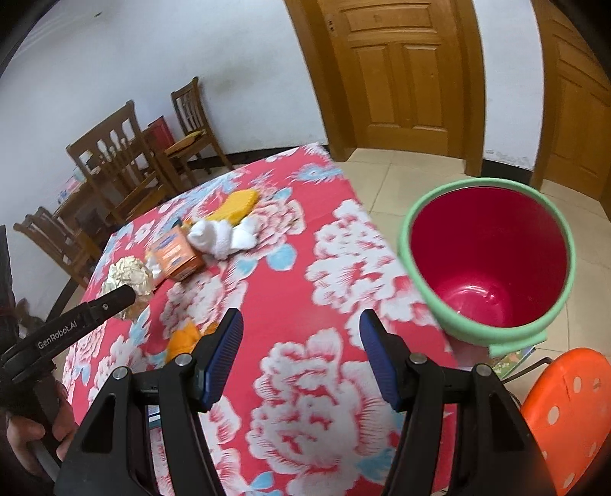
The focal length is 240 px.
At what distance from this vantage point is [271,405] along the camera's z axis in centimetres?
15.0

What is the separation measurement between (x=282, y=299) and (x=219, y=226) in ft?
0.380

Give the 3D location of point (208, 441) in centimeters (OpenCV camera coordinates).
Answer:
(-7.8, 15.5, 13.5)

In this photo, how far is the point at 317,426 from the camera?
0.433ft

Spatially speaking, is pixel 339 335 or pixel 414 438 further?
pixel 339 335

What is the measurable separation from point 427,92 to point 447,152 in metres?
0.424

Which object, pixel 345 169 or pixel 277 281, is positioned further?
pixel 345 169

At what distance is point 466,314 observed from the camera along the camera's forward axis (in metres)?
0.374

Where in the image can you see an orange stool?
(564,413)

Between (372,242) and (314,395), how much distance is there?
15.4cm

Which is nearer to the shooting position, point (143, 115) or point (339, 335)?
point (339, 335)

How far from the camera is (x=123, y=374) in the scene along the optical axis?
0.187 feet

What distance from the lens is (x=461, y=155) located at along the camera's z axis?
3.851 feet

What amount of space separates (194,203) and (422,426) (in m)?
0.467

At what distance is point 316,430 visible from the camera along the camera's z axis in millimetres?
130

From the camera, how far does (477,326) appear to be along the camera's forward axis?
0.164 meters

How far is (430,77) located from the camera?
36.34 inches

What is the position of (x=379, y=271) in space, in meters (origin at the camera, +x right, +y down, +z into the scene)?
(0.070, 0.017, 0.207)
